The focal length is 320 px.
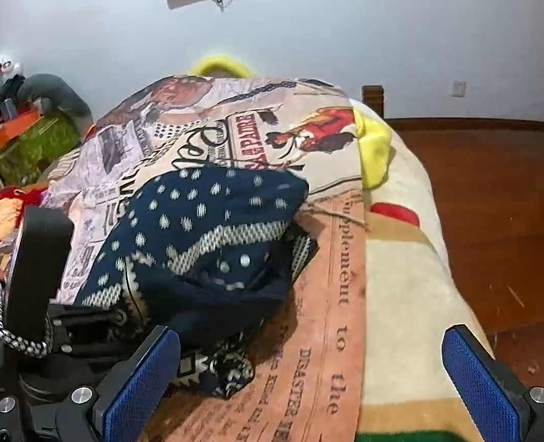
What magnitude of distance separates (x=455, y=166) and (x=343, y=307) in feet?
4.492

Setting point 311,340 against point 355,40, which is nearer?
point 311,340

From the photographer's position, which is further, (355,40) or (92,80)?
(92,80)

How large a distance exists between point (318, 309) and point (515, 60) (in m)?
1.874

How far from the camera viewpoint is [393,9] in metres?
1.175

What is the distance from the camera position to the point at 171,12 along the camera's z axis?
1.256 m

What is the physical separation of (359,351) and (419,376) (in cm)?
5.3

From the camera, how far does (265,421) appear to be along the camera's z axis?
18.1 centimetres

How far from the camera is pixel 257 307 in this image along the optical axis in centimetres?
22.7

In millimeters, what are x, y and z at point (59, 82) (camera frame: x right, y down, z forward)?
(-1233, -785, 1358)

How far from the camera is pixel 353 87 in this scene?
1496 millimetres

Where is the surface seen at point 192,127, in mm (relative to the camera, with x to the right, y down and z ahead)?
(-174, -199, 641)

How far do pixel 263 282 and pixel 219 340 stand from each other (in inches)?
2.32

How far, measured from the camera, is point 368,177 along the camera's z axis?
18.91 inches

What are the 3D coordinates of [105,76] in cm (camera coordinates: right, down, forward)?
(-97.2, -82.0, 147.8)

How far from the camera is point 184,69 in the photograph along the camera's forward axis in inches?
58.02

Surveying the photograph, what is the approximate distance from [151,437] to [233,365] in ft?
0.288

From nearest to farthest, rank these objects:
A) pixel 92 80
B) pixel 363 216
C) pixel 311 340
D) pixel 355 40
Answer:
1. pixel 311 340
2. pixel 363 216
3. pixel 355 40
4. pixel 92 80

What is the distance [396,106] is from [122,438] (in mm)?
1774

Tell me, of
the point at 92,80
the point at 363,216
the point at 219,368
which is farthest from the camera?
the point at 92,80

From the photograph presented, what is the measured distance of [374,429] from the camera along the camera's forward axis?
6.82 inches

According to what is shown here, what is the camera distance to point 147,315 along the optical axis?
0.192 metres

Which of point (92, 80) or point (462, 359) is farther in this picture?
point (92, 80)
